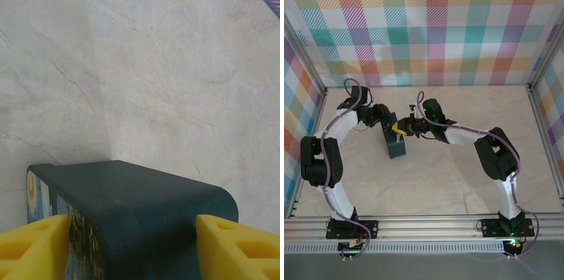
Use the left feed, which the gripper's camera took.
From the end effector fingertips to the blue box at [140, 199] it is 0.5 inches.
